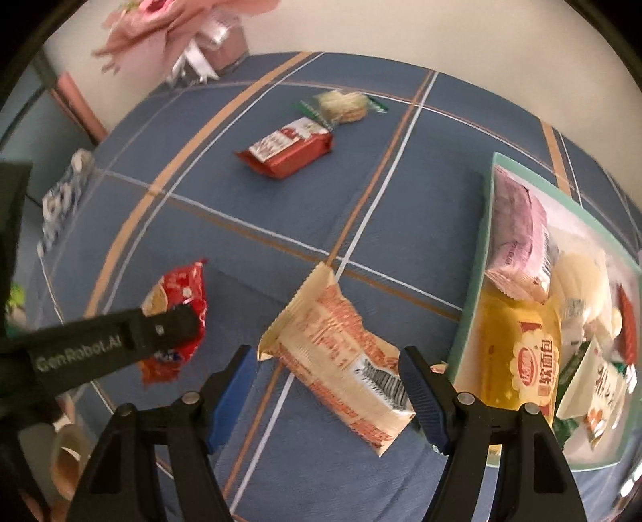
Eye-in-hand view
Question: Work out how far the surface at [392, 248] is from the camera's viewpoint. Report lengths in metres. Reply in plain English.
Answer: The camera is 0.165 m from the surface at [392, 248].

Question: Work out how far the surface at [321, 98] is from the camera's viewpoint. Report lengths in metres. Reply in plain English.
Answer: The camera is 0.205 m from the surface at [321, 98].

Question: Work out how far the surface at [327, 126] is from the camera's viewpoint. Report lengths in metres. Reply in plain English.
Answer: The camera is 0.205 m from the surface at [327, 126].

Question: Work out how far the surface at [313, 221] is from the camera's viewpoint. Report lengths in metres. Reply in plain English.
Answer: The camera is 0.178 m from the surface at [313, 221].

Question: Work out how far the surface at [393, 330] is from the camera's viewpoint. Report lengths in metres. Reply in plain English.
Answer: The camera is 0.147 m from the surface at [393, 330].

